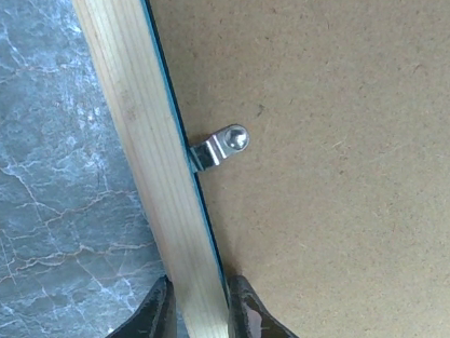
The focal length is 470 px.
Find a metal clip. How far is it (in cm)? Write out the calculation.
Pixel: (219, 148)
Edges: (190, 163), (246, 131)
Size in pixels = √((246 - 190)² + (163 - 131)²) = 64 px
True size ≈ 1.9 cm
Depth = focal length × true size / size in pixels = 470 × 1.9 / 64 = 14.0 cm
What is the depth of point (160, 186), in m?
0.132
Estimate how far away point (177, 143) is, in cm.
12.7
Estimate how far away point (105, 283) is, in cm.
16.0
